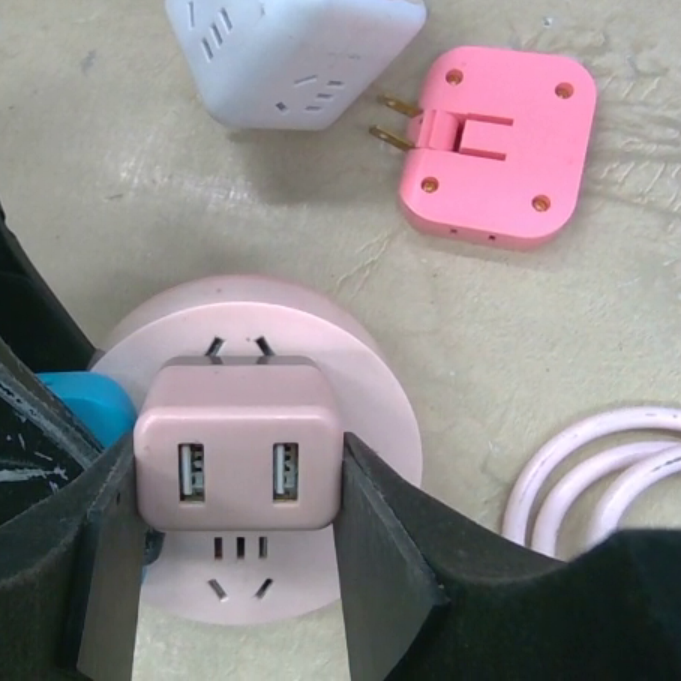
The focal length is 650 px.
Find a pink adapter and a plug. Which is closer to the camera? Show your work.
Pink adapter: pixel (492, 144), depth ≈ 21.6 cm
Plug: pixel (293, 29), depth ≈ 18.1 cm
Depths: 18.1 < 21.6
Closer to the camera: plug
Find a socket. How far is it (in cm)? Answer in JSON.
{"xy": [236, 576], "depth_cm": 16.9}
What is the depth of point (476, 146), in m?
0.217
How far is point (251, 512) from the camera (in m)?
0.124
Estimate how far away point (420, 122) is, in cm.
22.4
